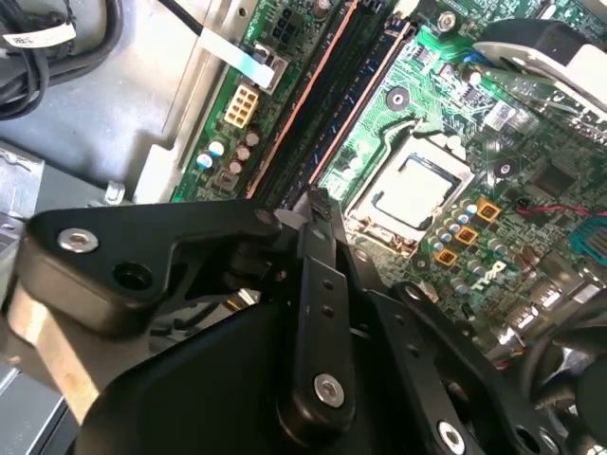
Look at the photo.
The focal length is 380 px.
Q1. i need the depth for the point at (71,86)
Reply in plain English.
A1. Looking through the camera, the point at (71,86) is about 202 mm away.

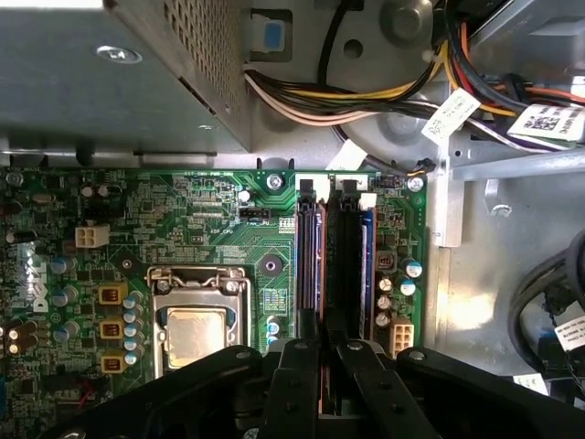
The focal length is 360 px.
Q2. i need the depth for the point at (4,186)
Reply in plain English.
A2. Looking through the camera, the point at (4,186) is about 183 mm away.

